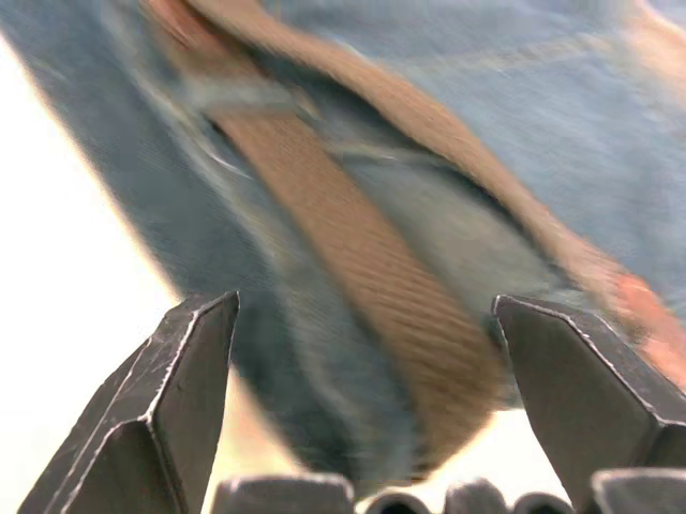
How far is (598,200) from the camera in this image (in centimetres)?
17.5

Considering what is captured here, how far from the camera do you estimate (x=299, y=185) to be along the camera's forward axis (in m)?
0.121

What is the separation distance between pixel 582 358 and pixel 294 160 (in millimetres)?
91

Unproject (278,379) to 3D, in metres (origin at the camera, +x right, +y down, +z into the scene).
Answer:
(-0.016, 0.028, 0.098)

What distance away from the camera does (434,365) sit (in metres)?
0.098

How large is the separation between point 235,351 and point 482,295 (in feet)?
0.215

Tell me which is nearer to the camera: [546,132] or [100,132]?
[100,132]

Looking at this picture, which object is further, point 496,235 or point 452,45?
point 452,45

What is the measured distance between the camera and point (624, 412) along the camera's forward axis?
0.063 meters

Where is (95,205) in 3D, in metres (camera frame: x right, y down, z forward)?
(-0.083, -0.018, 0.139)

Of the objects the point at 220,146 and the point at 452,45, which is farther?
the point at 452,45

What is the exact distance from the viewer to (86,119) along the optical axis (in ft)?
0.431

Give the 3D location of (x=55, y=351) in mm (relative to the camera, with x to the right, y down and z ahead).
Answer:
(-82, 26, 116)

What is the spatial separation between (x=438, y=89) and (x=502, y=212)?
84mm

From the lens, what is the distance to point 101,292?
0.414 feet

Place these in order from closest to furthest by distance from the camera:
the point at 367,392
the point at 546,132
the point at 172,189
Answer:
the point at 367,392, the point at 172,189, the point at 546,132

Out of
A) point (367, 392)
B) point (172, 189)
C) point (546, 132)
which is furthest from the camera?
point (546, 132)

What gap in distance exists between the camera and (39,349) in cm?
11.6

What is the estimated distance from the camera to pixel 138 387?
61 mm

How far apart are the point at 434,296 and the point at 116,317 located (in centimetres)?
9.3

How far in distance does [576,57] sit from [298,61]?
16.6 cm

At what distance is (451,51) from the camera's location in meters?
0.198

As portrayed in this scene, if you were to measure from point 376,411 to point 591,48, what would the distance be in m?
0.238
